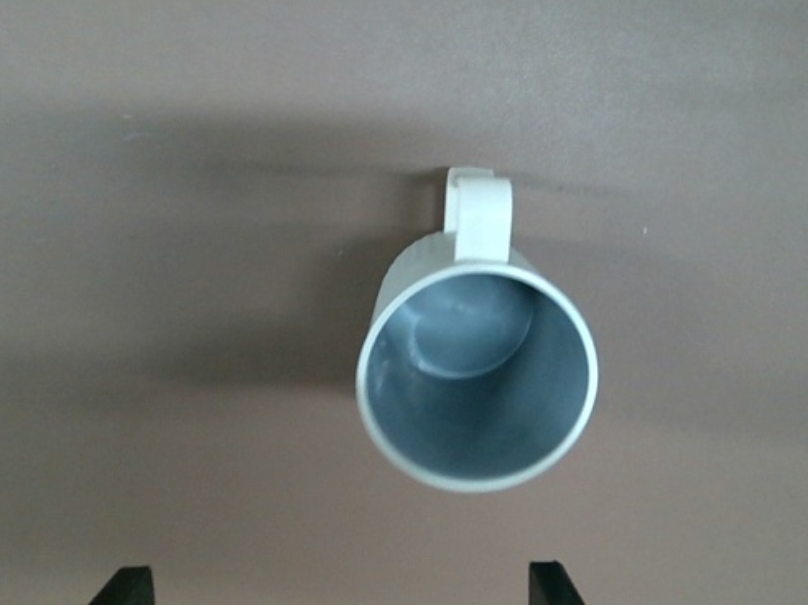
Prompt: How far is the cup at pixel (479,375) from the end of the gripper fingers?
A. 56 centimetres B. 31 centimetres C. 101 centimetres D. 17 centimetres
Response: D

